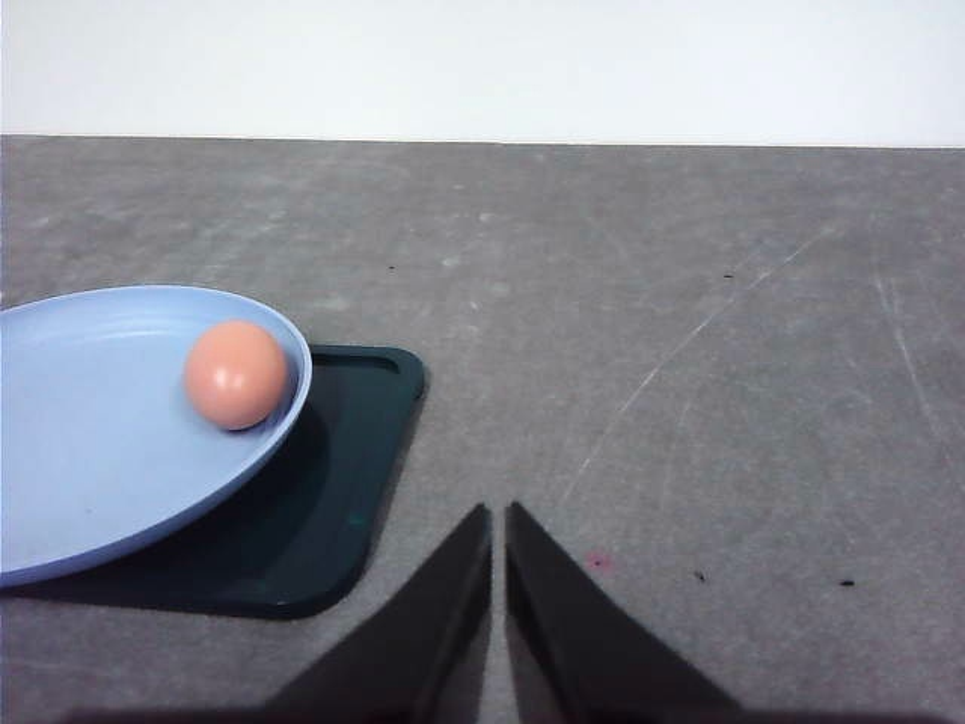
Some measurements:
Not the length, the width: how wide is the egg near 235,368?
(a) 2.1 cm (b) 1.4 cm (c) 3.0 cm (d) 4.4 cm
(d) 4.4 cm

